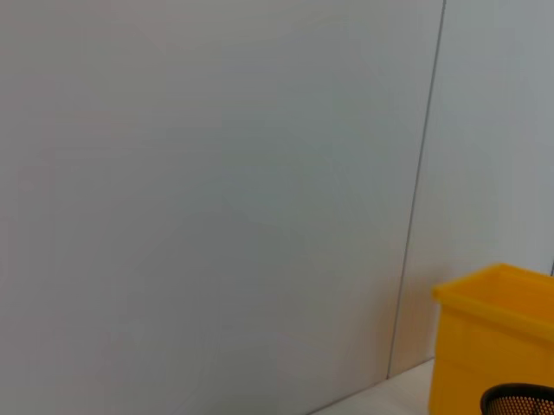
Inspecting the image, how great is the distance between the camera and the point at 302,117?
14.79 inches

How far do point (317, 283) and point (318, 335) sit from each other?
49mm

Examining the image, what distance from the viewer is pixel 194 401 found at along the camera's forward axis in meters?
0.366

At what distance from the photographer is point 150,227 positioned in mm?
312

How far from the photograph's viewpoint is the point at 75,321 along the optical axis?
0.294 m

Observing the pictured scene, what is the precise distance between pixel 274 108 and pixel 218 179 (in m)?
0.064

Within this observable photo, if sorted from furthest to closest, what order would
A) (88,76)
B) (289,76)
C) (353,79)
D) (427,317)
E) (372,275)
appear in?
(427,317) → (372,275) → (353,79) → (289,76) → (88,76)

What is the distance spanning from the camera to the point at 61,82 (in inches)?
10.35

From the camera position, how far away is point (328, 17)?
37.1 cm

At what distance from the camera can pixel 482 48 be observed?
0.519 m

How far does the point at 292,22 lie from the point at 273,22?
0.055 ft

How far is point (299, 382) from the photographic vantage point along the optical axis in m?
0.440

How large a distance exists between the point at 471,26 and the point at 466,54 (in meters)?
0.025

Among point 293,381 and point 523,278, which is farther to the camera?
point 523,278

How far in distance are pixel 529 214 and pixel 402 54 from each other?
0.365 m

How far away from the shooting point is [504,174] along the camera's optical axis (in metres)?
0.613

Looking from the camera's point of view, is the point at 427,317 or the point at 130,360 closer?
the point at 130,360

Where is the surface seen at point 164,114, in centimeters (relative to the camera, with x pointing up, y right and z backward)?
(5.5, -6.1, -30.3)

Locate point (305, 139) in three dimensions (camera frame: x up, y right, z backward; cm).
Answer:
(5.1, 2.4, -38.2)

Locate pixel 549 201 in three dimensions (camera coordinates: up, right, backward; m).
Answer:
(0.012, 0.380, -0.729)

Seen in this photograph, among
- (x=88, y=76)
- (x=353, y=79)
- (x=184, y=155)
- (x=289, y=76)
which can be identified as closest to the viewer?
(x=88, y=76)

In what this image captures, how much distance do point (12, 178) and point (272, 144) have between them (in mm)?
166
